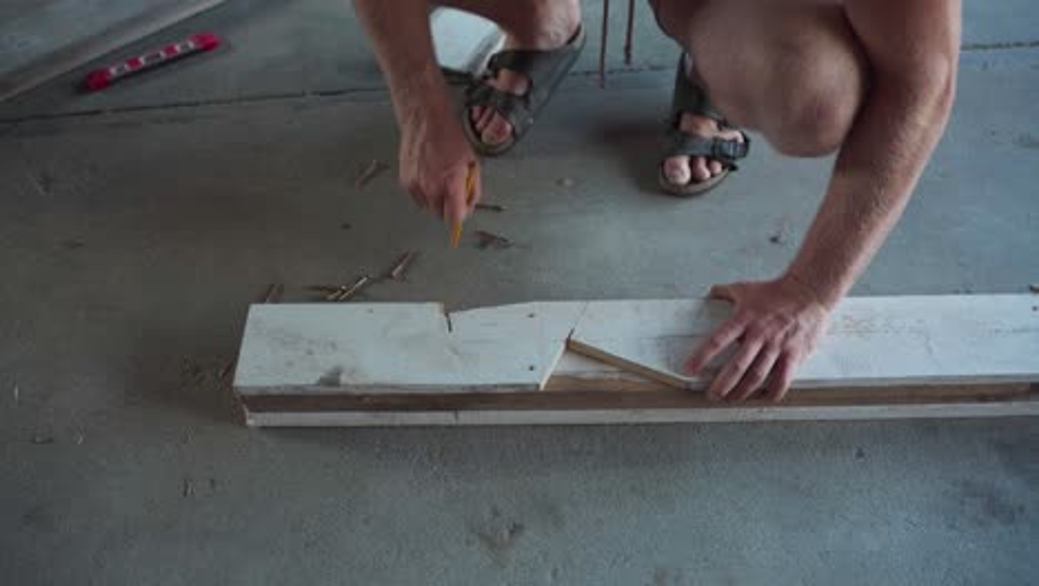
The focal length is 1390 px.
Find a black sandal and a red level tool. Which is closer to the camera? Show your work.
Black sandal: pixel (698, 143), depth ≈ 200.7 cm
Red level tool: pixel (149, 61), depth ≈ 224.1 cm
Compare the depths: 200.7 < 224.1
Answer: black sandal
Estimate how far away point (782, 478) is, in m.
1.67
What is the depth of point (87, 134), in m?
2.13
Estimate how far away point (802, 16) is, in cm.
159.6
